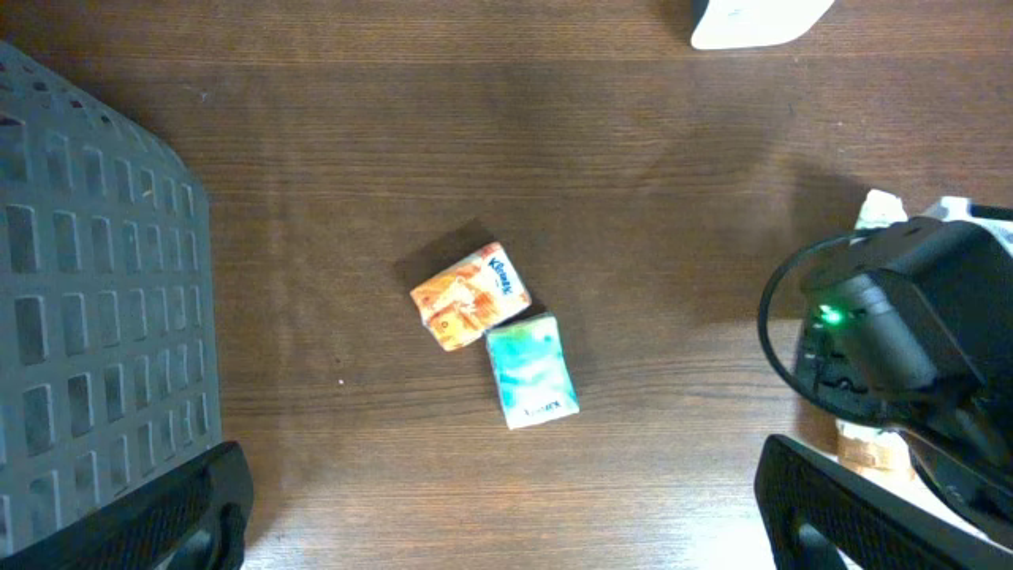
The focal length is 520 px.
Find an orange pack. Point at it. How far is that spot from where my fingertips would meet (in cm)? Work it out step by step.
Where the fingertips would meet: at (503, 468), depth ≈ 9.5 cm
Orange pack: at (472, 295), depth ≈ 37.2 cm
Forward = object depth - fingertip depth = 37.2 - 9.5 = 27.7 cm
Right of the fingertips ≈ -2.5 cm
Down from the fingertips ≈ -2.7 cm
Distance = √(forward² + right² + down²) = √(27.7² + (-2.5)² + (-2.7)²) = 27.9 cm
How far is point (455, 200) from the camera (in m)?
0.395
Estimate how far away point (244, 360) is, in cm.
39.2
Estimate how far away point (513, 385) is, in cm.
37.1
